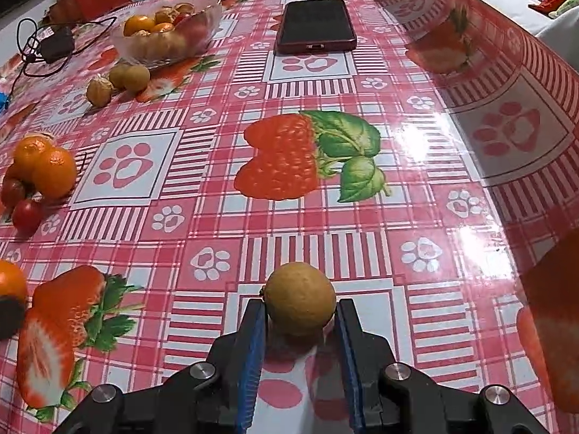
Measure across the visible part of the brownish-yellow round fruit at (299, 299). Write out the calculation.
Real size ≈ 2.7 cm
Opposite edges: (281, 334), (316, 268)
Size in pixels = √((316 - 281)² + (334 - 268)²) = 75 px
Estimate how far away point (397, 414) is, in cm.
6.5
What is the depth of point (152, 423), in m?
0.06
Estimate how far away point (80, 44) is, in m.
0.45
